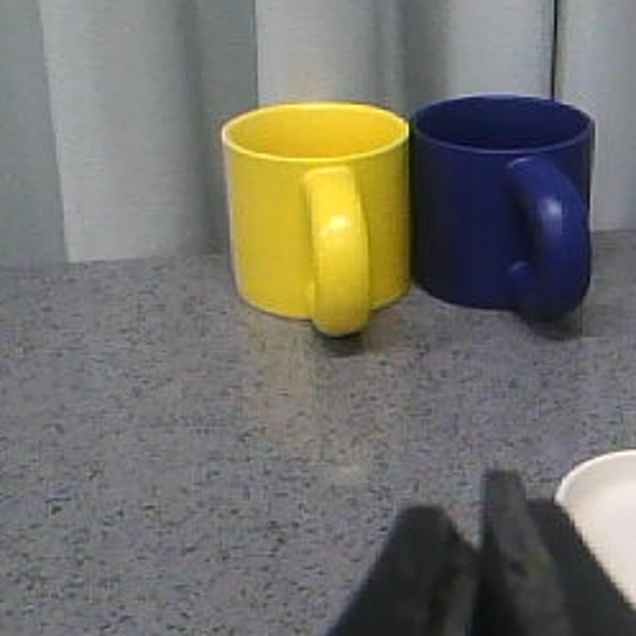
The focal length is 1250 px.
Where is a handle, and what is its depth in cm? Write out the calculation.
Position in the image: (550, 282)
Edge pixels: (549, 162), (549, 318)
Span in the image = 318 - 162 = 156 px
Actual span ≈ 7.1 cm
Distance = focal length × actual span / span in the image = 1250 × 7.1 / 156 = 56.9 cm
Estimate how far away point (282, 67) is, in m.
0.627
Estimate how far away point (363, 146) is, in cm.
61.7
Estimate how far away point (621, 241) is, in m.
0.676
